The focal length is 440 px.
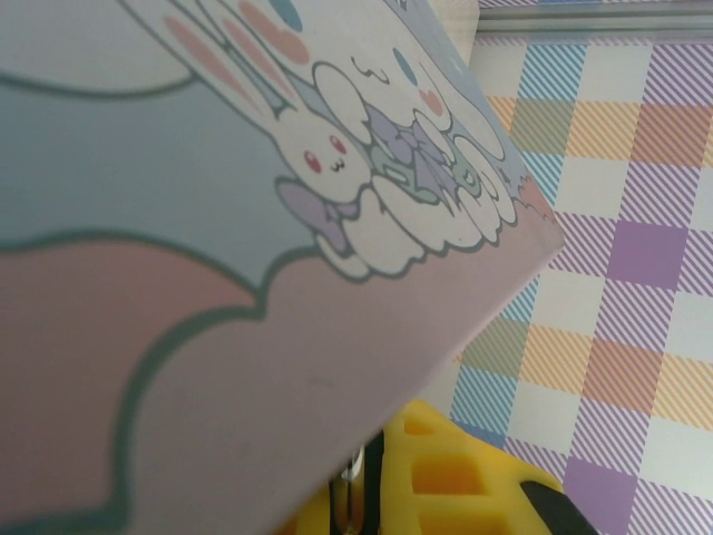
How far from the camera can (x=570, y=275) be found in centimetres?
65.5

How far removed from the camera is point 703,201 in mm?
602

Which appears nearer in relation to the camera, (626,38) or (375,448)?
(375,448)

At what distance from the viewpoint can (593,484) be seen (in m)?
0.618

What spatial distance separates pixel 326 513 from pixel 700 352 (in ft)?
2.356

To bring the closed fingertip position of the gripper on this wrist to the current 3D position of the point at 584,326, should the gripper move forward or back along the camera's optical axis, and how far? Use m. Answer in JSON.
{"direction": "forward", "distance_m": 0.549}

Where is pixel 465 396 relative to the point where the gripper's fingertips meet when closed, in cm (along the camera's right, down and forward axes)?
(18.1, 16.6, 59.9)

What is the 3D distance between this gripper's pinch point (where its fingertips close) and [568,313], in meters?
0.648

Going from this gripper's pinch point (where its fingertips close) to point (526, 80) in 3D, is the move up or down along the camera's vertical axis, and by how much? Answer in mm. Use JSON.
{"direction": "up", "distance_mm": 342}

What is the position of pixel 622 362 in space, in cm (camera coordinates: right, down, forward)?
(38.9, 13.4, 61.9)

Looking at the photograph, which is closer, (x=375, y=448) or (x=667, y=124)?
(x=375, y=448)

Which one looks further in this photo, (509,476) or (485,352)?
(485,352)

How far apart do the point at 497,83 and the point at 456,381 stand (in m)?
0.497

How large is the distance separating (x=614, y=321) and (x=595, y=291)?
0.049 m

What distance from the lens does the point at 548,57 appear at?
0.699 m

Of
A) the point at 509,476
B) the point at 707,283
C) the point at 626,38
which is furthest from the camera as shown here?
the point at 626,38

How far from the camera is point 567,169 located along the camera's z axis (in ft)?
2.205

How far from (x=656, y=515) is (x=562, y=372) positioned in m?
0.215

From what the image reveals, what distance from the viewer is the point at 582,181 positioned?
66.3 centimetres

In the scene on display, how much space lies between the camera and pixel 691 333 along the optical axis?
1.942ft

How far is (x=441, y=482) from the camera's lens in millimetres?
70

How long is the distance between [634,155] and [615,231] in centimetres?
11.6

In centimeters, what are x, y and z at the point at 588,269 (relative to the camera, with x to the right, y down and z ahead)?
(35.5, 0.0, 64.7)

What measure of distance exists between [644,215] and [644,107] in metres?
0.163

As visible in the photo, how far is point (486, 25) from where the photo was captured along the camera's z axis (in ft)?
2.320

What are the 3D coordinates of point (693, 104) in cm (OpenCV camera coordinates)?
(49.0, -23.5, 61.8)

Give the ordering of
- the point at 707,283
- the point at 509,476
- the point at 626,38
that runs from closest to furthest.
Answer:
1. the point at 509,476
2. the point at 707,283
3. the point at 626,38
